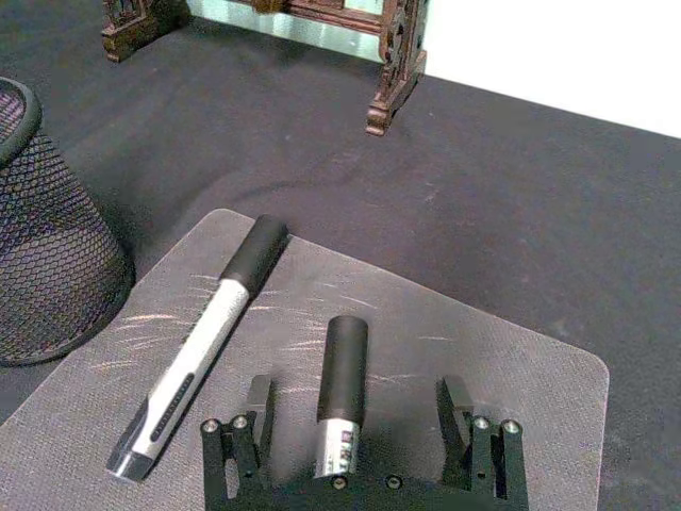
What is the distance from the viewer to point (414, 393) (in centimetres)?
18.8

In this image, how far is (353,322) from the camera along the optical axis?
7.66 inches

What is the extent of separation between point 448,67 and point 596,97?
0.115 meters

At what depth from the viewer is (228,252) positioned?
236 mm

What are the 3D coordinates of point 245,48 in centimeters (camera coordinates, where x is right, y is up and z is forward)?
(-8.6, 19.3, 38.8)

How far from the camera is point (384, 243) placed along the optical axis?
0.797 feet

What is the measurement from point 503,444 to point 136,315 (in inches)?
6.90

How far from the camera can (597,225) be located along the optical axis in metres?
0.254

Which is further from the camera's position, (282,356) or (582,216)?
(582,216)

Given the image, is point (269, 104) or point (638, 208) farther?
point (269, 104)

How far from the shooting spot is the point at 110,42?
0.360 metres

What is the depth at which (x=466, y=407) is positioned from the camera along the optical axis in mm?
145

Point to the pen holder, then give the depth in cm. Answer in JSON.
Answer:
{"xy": [48, 233], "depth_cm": 16.7}

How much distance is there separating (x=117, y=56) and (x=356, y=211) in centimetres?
27.8

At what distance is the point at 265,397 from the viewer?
0.485 feet

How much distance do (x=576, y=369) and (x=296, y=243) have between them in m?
0.156

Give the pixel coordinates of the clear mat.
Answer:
[468,342]

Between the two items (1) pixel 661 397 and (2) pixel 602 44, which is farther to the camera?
(2) pixel 602 44

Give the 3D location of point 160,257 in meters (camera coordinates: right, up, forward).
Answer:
(-0.100, -0.001, 0.234)
